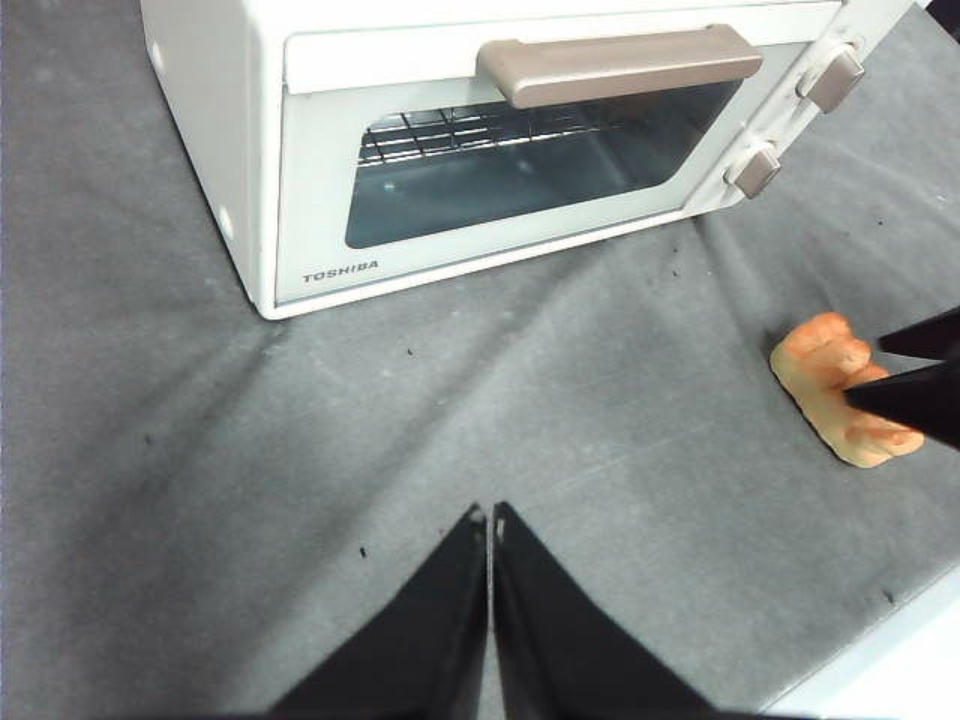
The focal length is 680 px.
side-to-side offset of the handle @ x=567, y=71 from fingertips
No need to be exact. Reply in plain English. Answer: The left/right gap between the gripper fingers and the handle @ x=567, y=71 measures 3 centimeters to the right.
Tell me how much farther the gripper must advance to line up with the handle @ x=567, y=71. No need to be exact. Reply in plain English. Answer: The forward offset of the handle @ x=567, y=71 from the gripper's fingertips along the tool axis is 17 centimeters.
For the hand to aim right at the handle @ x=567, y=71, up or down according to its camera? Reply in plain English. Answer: In this camera frame, the fingers aim at the handle @ x=567, y=71 once they move up.
